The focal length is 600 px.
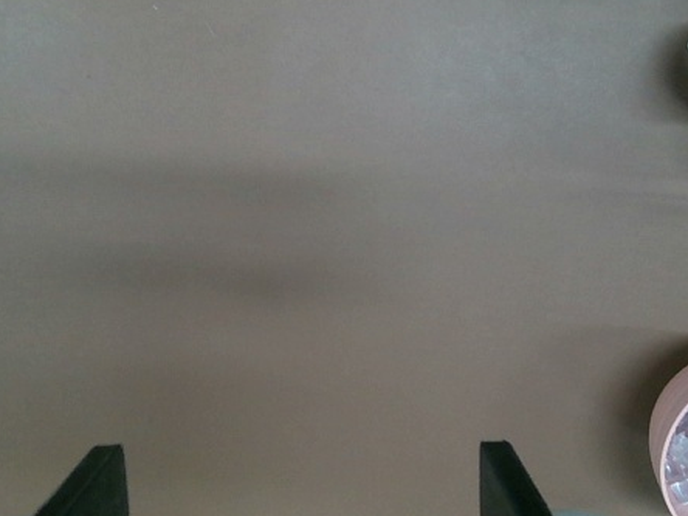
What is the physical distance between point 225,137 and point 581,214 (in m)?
0.342

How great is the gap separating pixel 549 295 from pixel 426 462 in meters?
0.214

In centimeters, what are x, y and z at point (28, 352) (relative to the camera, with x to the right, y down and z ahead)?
(-32.7, 9.8, 62.3)

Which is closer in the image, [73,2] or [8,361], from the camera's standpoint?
[73,2]

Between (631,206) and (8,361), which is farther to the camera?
(8,361)

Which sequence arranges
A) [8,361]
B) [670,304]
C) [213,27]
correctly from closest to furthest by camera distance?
[213,27] < [670,304] < [8,361]

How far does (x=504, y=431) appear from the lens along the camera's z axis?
0.616m

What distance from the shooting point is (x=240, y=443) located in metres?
0.634

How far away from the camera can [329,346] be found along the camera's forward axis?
604mm

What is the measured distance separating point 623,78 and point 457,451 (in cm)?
39.6

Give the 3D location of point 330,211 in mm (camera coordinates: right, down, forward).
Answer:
(-12, -45, 572)

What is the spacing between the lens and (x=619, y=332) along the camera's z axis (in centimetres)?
58.5

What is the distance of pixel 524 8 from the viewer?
1.704ft

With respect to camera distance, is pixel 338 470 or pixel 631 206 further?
pixel 338 470

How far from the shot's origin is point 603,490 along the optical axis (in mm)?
626

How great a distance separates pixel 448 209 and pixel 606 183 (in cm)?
14.8

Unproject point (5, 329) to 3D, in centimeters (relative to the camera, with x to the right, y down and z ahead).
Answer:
(-34.9, 7.3, 61.9)

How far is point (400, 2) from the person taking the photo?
0.524 metres

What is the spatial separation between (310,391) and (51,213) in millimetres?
312

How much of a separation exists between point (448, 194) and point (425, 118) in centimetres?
7.4

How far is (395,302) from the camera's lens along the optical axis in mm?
590

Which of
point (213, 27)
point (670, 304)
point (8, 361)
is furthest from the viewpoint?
point (8, 361)

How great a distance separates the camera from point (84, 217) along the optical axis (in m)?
0.586
